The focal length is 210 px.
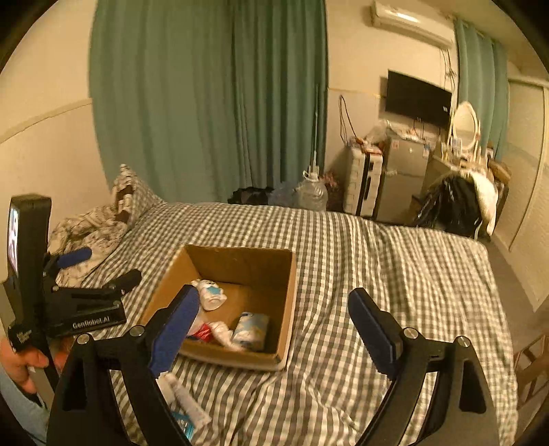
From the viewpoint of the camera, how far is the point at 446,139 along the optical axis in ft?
4.85

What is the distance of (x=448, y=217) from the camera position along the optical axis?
94.0 cm

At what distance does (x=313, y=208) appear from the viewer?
5.266ft

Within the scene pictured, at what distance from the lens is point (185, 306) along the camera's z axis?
0.313 ft

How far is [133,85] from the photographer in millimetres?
697

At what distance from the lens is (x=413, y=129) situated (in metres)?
1.58

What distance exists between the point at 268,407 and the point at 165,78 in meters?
1.47

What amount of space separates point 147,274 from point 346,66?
220.3cm

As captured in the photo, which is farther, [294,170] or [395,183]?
[294,170]

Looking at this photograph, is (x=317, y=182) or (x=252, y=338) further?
(x=317, y=182)

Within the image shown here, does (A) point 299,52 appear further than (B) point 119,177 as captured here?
Yes

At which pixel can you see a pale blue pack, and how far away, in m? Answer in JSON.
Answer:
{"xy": [250, 329], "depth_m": 0.324}

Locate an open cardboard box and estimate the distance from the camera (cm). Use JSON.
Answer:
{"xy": [261, 261], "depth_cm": 38.5}

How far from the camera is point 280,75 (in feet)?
5.58

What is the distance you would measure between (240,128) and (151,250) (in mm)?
1868

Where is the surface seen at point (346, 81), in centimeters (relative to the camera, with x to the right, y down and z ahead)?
(68.3, -142.0, 156.8)

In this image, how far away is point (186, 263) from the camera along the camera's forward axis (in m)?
0.40

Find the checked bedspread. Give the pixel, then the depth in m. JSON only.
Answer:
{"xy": [377, 261], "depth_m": 0.474}

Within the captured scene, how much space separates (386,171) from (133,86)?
1.89m

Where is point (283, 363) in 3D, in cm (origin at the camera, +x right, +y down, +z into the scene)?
(1.3, 19.5, 26.5)
